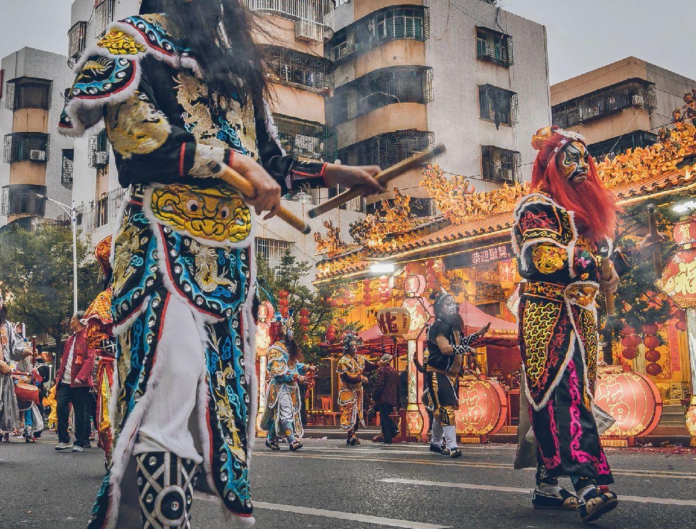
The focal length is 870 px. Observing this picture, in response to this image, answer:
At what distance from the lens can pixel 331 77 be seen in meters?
40.7

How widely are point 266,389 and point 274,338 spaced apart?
803 mm

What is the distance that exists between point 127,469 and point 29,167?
56.6 m

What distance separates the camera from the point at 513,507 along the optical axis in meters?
4.70

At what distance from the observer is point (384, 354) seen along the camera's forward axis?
19.2 m

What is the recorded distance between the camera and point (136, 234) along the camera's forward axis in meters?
2.69

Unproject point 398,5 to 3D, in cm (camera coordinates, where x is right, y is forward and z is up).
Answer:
(214, 3711, 1103)

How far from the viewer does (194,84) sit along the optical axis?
2875 millimetres

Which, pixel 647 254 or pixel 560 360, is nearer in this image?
pixel 560 360

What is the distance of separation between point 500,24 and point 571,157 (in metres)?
37.3

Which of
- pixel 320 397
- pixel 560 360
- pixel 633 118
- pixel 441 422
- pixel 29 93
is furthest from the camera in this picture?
pixel 29 93

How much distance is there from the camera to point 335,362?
24.0 meters

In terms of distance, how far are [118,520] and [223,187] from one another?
107cm

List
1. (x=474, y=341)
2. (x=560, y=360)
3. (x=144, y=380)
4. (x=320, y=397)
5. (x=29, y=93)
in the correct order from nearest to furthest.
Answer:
(x=144, y=380), (x=560, y=360), (x=474, y=341), (x=320, y=397), (x=29, y=93)

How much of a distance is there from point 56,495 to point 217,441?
365 cm

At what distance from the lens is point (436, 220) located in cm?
2089

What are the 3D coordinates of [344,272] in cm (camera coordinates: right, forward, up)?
(-10, 2364, -23)

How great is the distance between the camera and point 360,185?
10.0 feet

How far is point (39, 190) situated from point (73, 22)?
10613 millimetres

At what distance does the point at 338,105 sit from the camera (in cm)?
4242

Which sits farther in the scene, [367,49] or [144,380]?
[367,49]

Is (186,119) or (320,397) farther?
(320,397)

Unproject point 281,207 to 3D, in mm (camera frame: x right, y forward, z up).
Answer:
(-211, 2789, 182)
